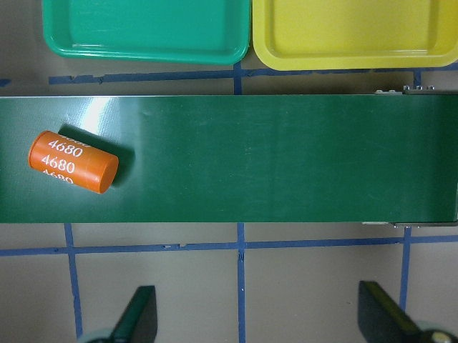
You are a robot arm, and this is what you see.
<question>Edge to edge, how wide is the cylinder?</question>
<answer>approximately 4.6 cm</answer>
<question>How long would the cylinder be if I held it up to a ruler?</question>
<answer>approximately 9.3 cm</answer>
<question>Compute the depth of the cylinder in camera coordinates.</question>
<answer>approximately 36.3 cm</answer>
